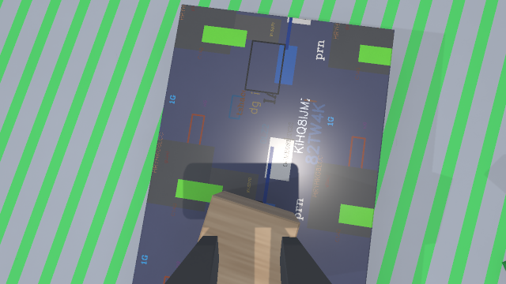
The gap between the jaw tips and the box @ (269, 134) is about 9.9 centimetres.
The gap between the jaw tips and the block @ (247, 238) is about 4.1 centimetres.
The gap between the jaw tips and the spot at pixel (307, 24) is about 15.2 centimetres.
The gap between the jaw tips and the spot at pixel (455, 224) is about 18.2 centimetres.
